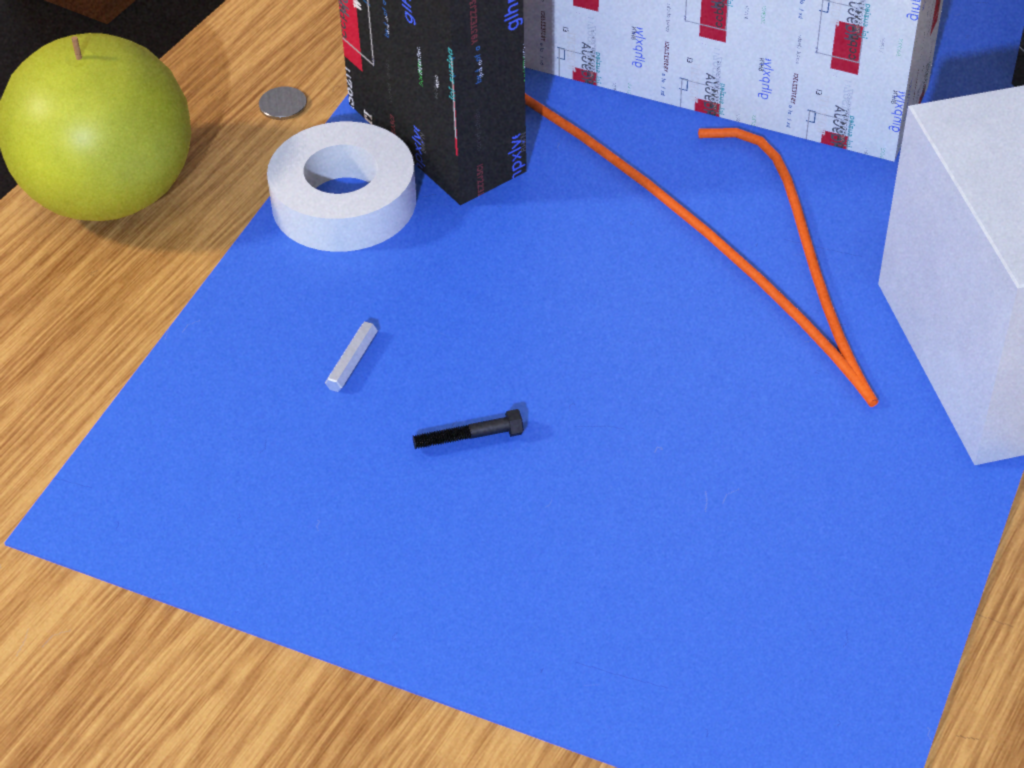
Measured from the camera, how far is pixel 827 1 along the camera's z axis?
812mm

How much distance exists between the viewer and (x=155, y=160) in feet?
2.649

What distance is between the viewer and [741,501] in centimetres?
73.0

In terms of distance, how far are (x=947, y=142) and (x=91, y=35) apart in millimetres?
359

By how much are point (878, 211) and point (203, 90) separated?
316mm

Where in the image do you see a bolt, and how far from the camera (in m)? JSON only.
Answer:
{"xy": [473, 430], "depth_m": 0.747}

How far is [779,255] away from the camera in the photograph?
2.689 feet

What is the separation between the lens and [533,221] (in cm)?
83.7

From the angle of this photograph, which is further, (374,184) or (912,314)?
(374,184)

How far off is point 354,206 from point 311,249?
2.8 cm

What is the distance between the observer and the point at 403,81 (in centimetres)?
83.2

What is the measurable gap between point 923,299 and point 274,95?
321 mm

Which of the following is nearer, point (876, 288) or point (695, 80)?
point (876, 288)

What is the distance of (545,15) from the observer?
88.0 cm

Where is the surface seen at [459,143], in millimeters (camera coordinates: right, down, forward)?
(-22, -102, 818)

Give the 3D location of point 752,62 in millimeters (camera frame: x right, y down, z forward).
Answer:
(106, -141, 851)

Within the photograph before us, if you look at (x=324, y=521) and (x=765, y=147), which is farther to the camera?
(x=765, y=147)

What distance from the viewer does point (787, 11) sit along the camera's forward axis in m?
0.824
